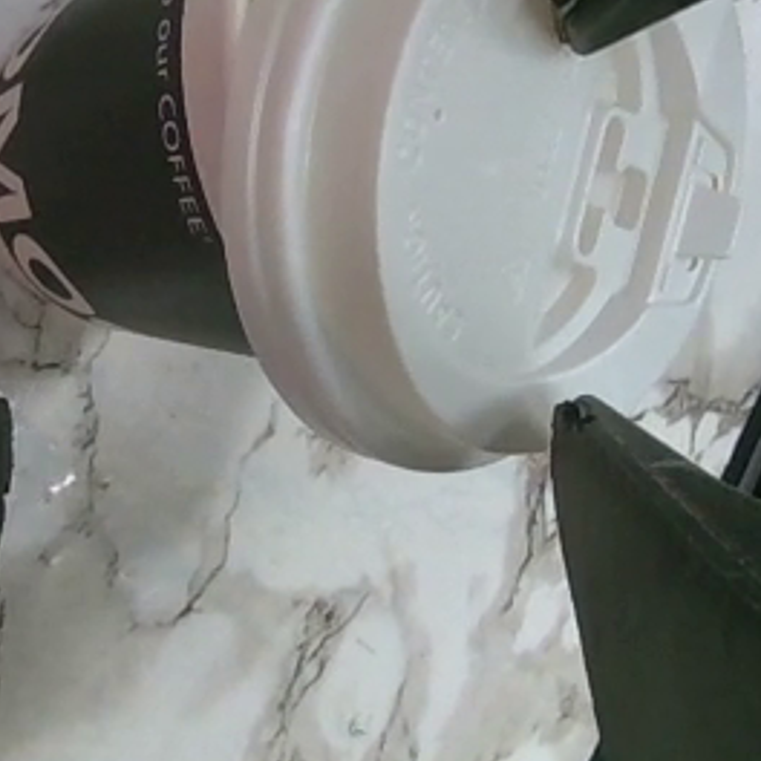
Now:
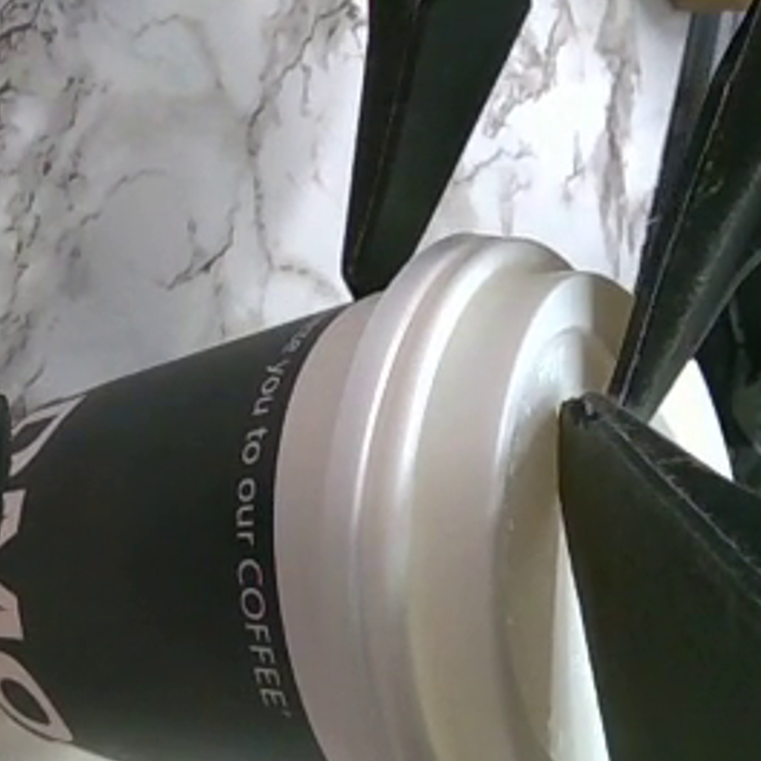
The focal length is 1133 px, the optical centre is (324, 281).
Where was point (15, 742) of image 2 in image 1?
[127, 476]
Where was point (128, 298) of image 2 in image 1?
hidden
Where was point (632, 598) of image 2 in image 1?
on the gripper
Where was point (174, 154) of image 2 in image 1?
out of view
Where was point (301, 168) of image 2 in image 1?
hidden
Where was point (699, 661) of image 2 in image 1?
on the gripper
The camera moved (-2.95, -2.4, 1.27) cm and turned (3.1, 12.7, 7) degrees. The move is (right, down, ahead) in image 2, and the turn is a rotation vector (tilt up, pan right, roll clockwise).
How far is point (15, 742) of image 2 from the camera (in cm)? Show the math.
Same point in image 1: (127, 476)
Lens distortion: small
Without the rotation = (127, 476) rotated by (-3.1, -12.7, -7) degrees = (-118, 595)
Parallax in y = 595 - 742 = -147 px
Pixels from centre = 595 - 281 = 314 px
Depth = (focal length · move down - pixels from centre · move ahead) / parallax = (1133 · (-2.4) - 314 · 1.27) / (-147) = (-2719.2 - 398.78) / (-147) = -3117.98 / (-147) = 21.2 cm
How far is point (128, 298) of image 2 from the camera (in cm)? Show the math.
Same point in image 1: hidden, so can't triangulate
Estimated depth ≈ 25.1 cm
